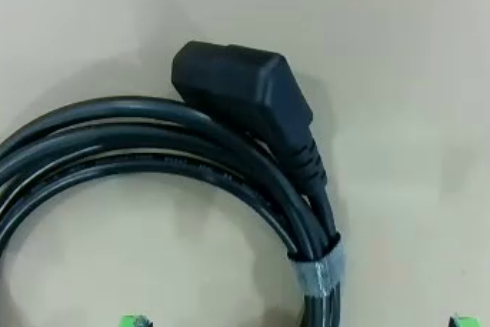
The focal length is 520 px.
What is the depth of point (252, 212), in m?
0.18
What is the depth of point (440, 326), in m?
0.21
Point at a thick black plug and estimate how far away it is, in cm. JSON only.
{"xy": [245, 86], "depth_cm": 13.5}
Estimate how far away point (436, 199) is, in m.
0.19
